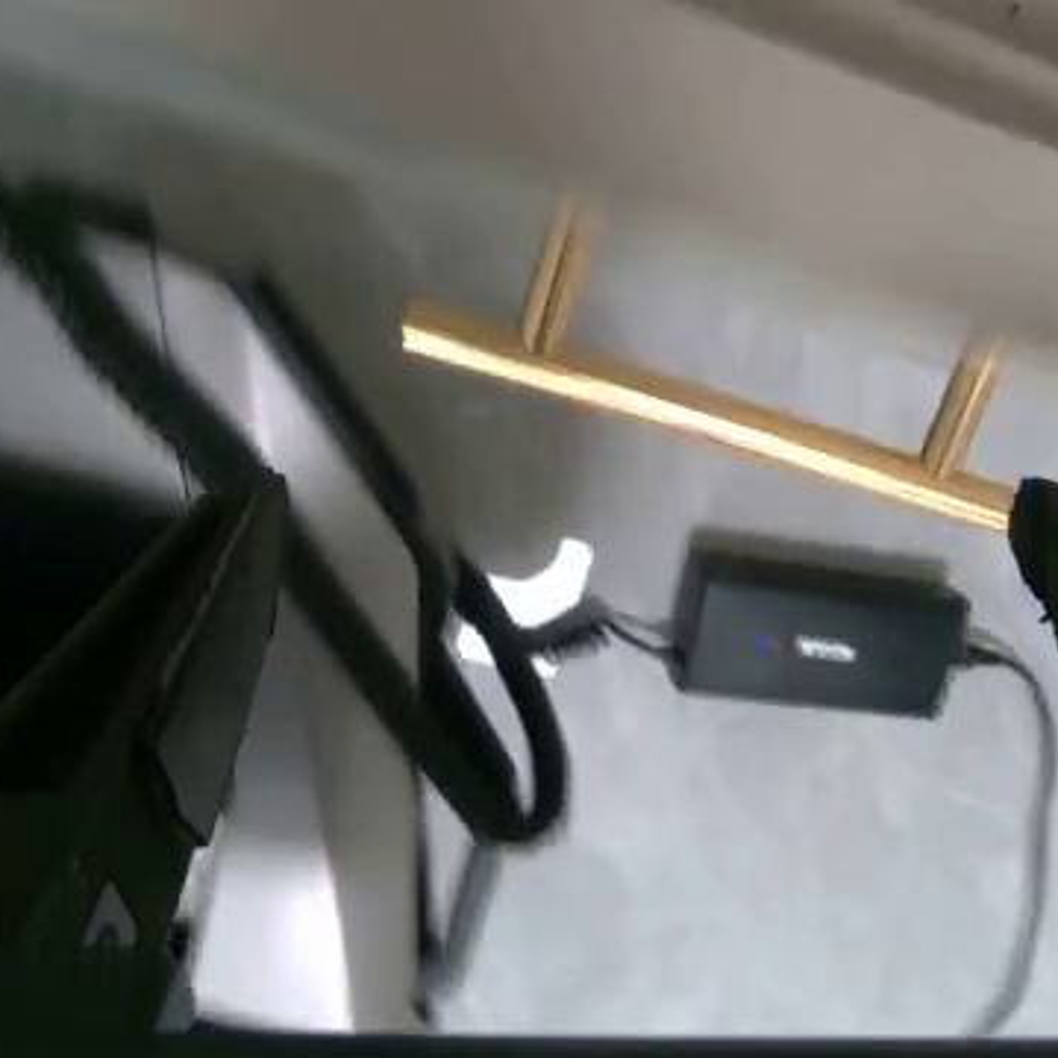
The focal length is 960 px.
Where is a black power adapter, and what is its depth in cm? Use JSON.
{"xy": [815, 627], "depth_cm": 78.6}
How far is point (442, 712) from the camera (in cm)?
50.7
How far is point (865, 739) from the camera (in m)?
0.86
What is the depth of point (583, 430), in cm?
73.4
